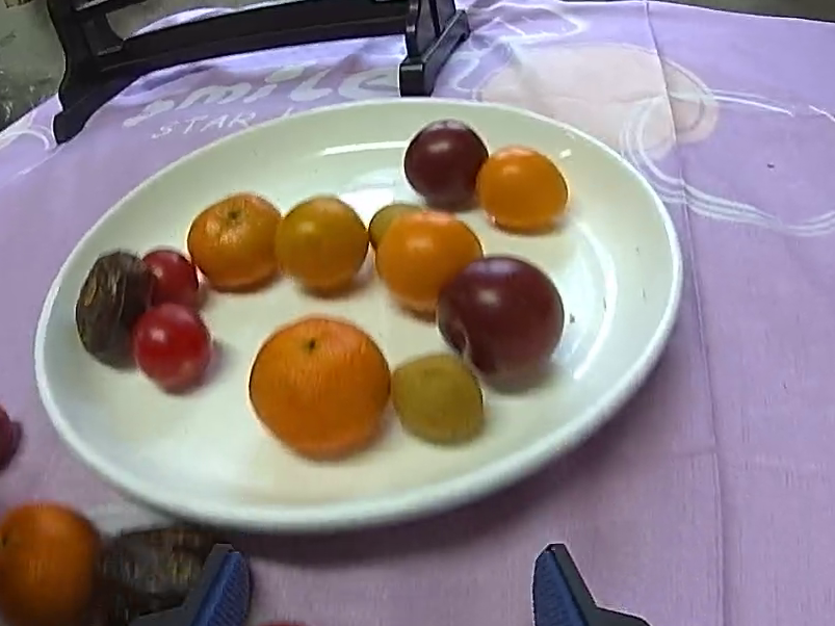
Would you mind estimating how wide the orange fruit seen at x=316, y=375 is?
I'd estimate 4.3 cm.

Camera-to-orange fruit seen at x=316, y=375 range?
18.6 cm.

Let me know the depth of the white plate.
Looks like 21.3 cm.

